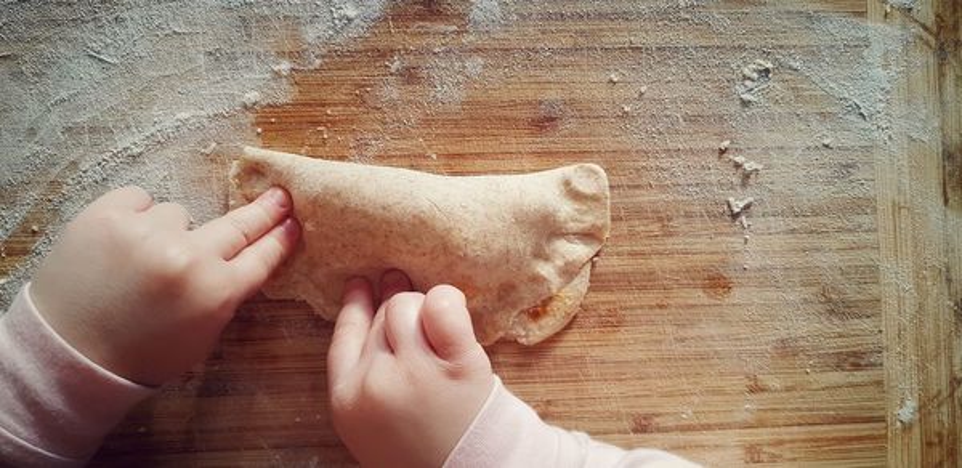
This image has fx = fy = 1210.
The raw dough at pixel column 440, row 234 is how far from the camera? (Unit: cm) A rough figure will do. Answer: around 45cm
